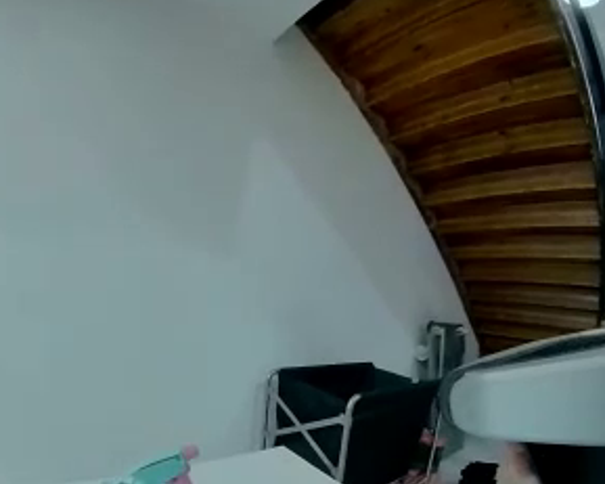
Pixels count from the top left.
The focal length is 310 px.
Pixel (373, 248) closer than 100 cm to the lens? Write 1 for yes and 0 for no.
0
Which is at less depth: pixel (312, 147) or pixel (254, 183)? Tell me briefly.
Pixel (254, 183), I think.
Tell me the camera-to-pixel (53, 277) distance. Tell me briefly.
Depth: 91 cm.
